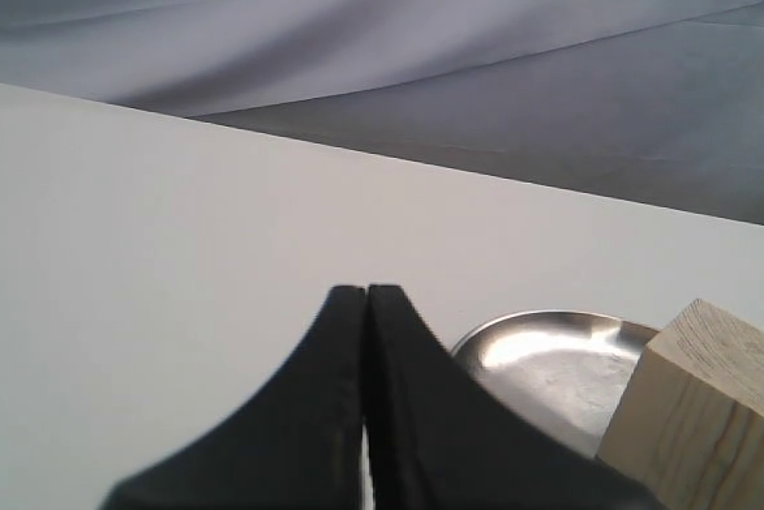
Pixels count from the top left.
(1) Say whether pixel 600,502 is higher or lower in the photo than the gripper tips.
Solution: In the photo, pixel 600,502 appears lower than the gripper tips.
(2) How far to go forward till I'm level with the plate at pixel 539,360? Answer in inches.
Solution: 9.5 inches along the approach axis.
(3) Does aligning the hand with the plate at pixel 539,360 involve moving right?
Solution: yes
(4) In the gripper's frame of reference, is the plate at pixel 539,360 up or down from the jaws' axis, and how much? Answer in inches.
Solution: Move 6.8 inches down.
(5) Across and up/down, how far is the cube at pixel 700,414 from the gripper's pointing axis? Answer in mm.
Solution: It's 155 millimetres to the right and 131 millimetres down.
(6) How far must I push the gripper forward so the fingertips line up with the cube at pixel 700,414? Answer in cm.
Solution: About 14.2 centimetres along the axis.
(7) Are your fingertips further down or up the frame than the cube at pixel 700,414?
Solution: In the frame, the fingertips appear further up.
